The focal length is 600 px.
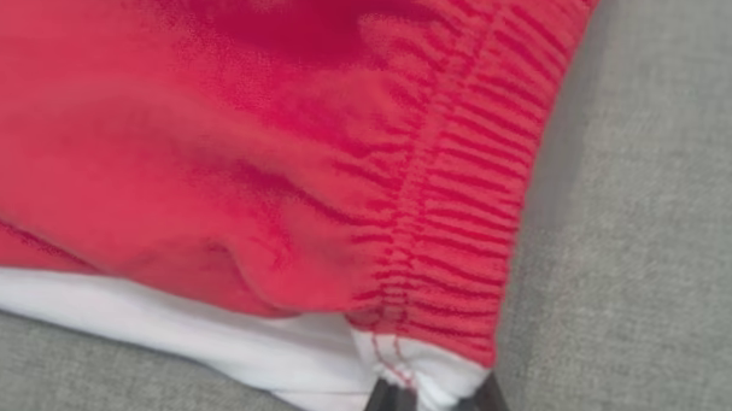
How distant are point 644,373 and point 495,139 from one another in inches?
2.04

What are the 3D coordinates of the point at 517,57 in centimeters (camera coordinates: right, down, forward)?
(3.1, -2.9, 12.5)

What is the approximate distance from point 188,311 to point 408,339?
0.052 metres

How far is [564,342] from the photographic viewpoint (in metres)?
0.101

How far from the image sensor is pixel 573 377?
9.8 centimetres

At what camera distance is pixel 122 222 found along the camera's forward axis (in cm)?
13.3

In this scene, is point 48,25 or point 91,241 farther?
point 48,25

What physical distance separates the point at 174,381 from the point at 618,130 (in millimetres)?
103

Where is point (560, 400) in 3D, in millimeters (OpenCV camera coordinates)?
(34, 34, 97)

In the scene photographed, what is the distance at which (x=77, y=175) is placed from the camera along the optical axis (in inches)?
5.60

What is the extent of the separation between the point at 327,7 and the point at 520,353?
0.086m

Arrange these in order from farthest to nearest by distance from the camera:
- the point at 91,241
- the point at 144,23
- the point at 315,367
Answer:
the point at 144,23, the point at 91,241, the point at 315,367

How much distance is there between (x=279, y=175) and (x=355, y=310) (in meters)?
0.036

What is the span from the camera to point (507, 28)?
0.127m

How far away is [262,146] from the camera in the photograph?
128mm

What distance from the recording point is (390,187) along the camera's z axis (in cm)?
11.6

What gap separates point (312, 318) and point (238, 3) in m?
0.076

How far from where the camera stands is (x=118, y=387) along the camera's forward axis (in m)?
0.126

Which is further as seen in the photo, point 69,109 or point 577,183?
point 69,109

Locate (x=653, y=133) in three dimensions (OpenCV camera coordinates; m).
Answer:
(0.056, -0.014, 0.115)

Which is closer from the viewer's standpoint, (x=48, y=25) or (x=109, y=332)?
(x=109, y=332)

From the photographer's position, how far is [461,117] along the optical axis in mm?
119

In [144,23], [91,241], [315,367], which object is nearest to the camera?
[315,367]
